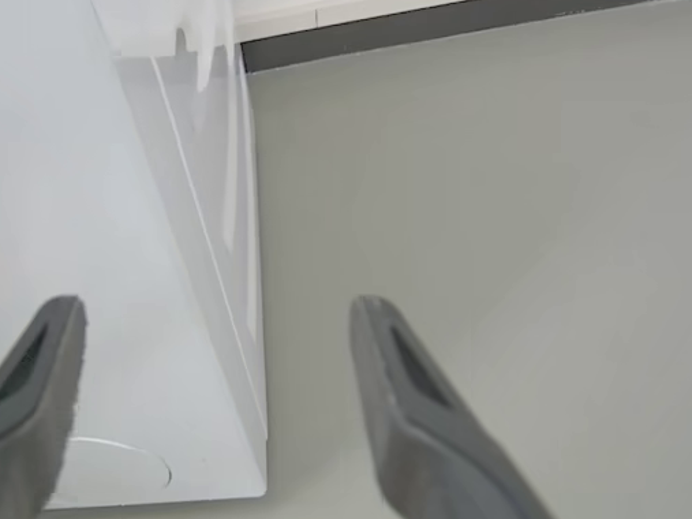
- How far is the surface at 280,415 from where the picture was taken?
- 0.543 m
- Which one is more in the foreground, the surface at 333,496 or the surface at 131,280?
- the surface at 131,280
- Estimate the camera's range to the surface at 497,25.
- 0.876 m
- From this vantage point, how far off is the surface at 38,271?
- 0.269 m
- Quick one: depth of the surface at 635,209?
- 0.664 m
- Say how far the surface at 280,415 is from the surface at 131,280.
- 0.289 m
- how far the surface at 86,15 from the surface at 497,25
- 0.758 m
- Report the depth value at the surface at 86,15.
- 0.193 m
